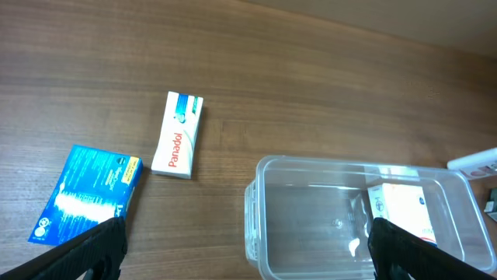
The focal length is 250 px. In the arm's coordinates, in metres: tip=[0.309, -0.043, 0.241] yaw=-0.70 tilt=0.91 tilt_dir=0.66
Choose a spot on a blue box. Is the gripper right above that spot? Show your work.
Blue box: at (99, 178)
Going straight down, the gripper lands at: (196, 246)
Offset right in the picture ≈ -0.120 m
Offset up in the picture ≈ 0.069 m
Picture right, in the arm's axes = (cos(yaw), sin(yaw)) = (cos(-0.70), sin(-0.70)) = (0.765, -0.644)
Picture up, in the arm's axes = (-sin(yaw), cos(yaw)) = (0.644, 0.765)
Move = offset right × picture right + offset up × picture up = -0.120 × (0.765, -0.644) + 0.069 × (0.644, 0.765) = (-0.047, 0.130) m
Goal = tip + move = (0.309, -0.043) + (-0.047, 0.130) = (0.262, 0.087) m
Distance to move = √((-0.047)² + 0.130²) = 0.138 m
Lined up (within 0.02 m)? 0.138 ≥ 0.02, so no
